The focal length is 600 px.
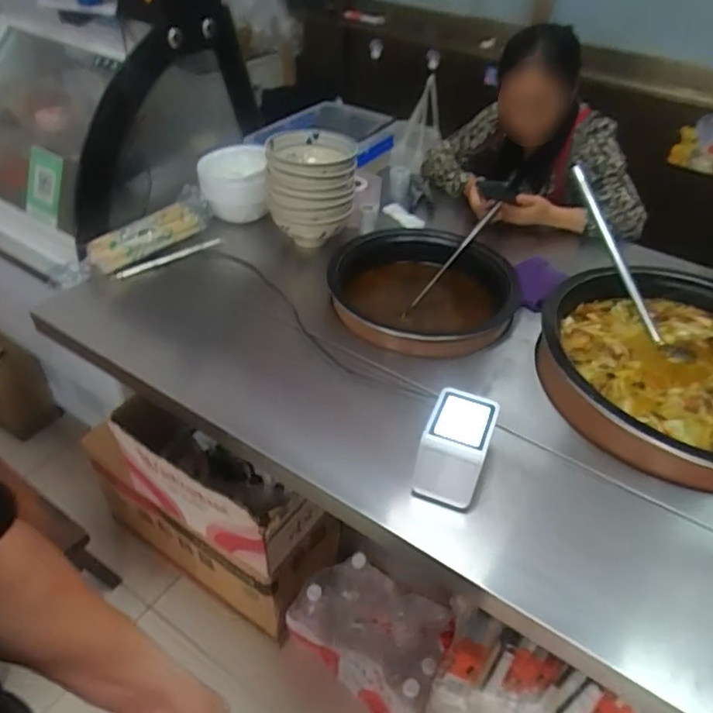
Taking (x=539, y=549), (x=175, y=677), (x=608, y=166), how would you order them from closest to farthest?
(x=175, y=677), (x=539, y=549), (x=608, y=166)

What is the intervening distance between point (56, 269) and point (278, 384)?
1.696ft

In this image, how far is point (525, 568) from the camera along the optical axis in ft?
2.485

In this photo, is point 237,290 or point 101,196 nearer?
point 237,290

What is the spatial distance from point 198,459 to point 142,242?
46.1 centimetres

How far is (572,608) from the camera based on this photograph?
0.716 metres

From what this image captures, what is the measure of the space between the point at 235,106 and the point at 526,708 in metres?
1.365

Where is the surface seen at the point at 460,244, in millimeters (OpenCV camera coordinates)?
(212, -227, 1217)

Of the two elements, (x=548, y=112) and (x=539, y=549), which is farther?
(x=548, y=112)

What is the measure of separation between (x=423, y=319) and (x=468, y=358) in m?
0.116

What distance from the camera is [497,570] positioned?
753 millimetres

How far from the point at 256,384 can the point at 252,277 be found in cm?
23.8

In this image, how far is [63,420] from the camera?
1842 mm

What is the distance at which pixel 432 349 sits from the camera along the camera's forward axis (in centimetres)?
102.6

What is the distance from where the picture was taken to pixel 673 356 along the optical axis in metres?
1.042

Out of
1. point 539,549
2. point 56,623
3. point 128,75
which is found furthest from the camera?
point 128,75

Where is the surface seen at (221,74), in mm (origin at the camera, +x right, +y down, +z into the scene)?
(-312, -652, 1385)

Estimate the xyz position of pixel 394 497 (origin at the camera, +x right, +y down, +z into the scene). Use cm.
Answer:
(5.1, 19.2, 81.6)

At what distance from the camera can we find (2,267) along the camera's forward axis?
1301mm

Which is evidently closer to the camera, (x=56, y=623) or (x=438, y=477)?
(x=56, y=623)

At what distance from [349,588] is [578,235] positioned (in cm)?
95.2

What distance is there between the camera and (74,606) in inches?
19.77

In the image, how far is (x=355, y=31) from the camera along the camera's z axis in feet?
6.122
